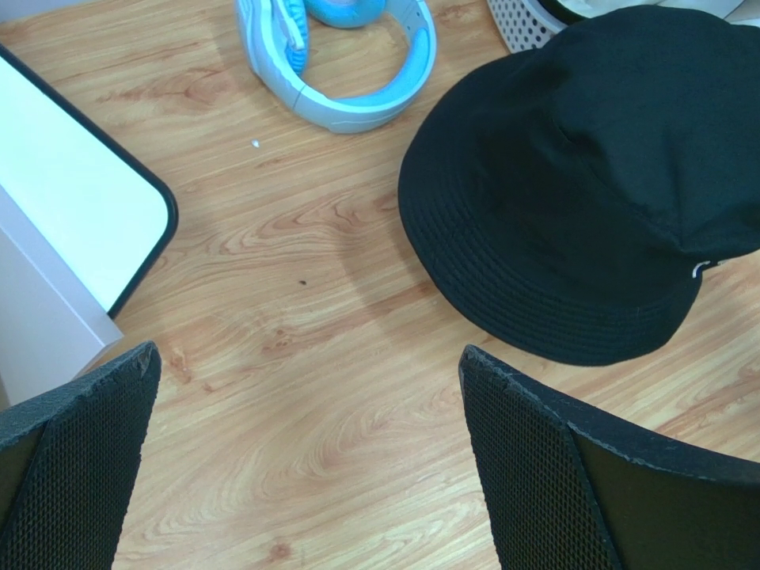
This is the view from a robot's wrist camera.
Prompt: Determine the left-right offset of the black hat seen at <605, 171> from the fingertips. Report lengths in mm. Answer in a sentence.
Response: Seen from the wrist camera, the black hat seen at <605, 171> is offset from the fingertips by 152 mm to the right.

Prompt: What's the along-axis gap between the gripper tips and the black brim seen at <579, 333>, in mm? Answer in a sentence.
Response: To be level with the black brim seen at <579, 333>, the gripper must still advance 129 mm.

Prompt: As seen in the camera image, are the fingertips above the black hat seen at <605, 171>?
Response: No.

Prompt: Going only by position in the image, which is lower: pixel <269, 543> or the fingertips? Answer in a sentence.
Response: Pixel <269, 543> is lower in the image.

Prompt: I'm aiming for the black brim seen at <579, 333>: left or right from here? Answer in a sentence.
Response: Relative to my fingers, the black brim seen at <579, 333> is on my right.

